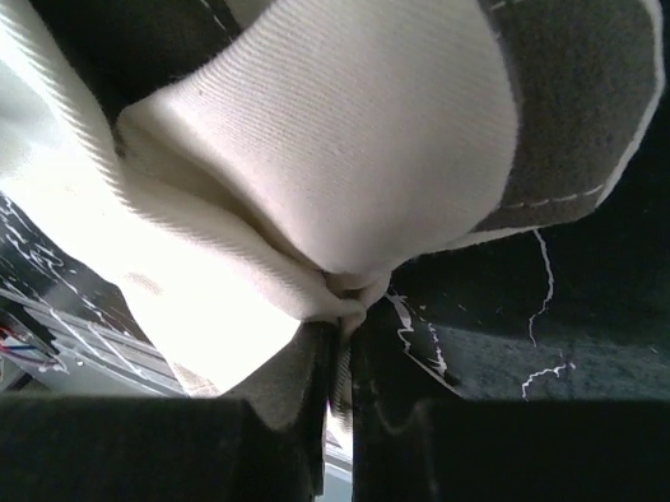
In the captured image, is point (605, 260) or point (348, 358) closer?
point (605, 260)

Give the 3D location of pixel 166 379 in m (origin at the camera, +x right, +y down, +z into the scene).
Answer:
(-0.118, 0.089, 0.354)

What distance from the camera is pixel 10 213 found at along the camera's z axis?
24.7 centimetres

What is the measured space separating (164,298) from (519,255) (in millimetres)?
128

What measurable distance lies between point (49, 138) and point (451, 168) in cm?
11.5

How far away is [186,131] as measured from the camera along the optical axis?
9.1 cm

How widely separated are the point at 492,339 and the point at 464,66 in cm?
8.4

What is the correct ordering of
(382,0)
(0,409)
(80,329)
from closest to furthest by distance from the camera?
1. (0,409)
2. (382,0)
3. (80,329)

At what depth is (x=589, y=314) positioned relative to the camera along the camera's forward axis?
0.345 feet

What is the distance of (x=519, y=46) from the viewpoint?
0.063m

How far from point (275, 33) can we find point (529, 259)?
0.219 ft

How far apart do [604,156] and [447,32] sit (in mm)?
30

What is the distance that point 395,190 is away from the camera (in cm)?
8.3

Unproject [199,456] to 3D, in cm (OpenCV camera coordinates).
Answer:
(-0.8, 1.3, 3.1)

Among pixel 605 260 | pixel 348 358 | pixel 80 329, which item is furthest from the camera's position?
pixel 80 329

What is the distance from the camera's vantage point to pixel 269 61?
72 millimetres

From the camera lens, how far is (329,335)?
0.362ft

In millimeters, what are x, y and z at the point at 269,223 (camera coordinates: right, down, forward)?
(-13, -6, 103)

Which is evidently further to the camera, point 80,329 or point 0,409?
point 80,329

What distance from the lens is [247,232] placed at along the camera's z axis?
10.8 centimetres

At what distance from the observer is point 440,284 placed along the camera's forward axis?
0.123m

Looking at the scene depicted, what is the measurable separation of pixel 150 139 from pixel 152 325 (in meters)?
0.114

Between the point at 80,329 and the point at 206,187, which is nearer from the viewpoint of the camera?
the point at 206,187
